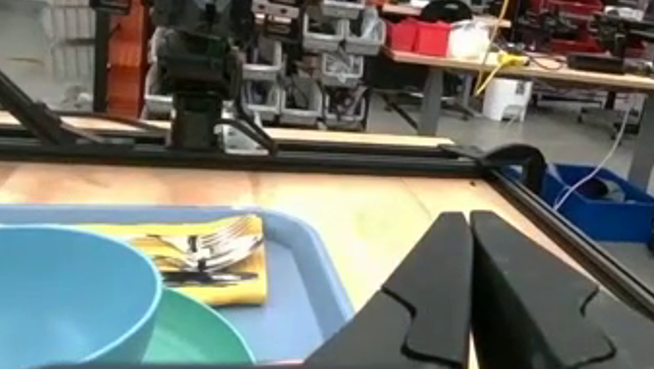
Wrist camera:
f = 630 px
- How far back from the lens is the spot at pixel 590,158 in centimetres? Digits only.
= 372.4
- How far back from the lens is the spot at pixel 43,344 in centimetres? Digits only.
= 38.1
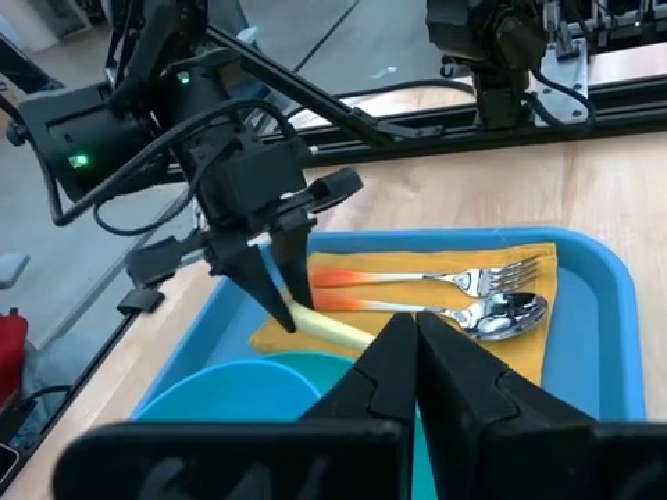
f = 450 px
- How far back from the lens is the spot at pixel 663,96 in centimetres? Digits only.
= 41.2
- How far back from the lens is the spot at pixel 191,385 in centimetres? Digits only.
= 28.8
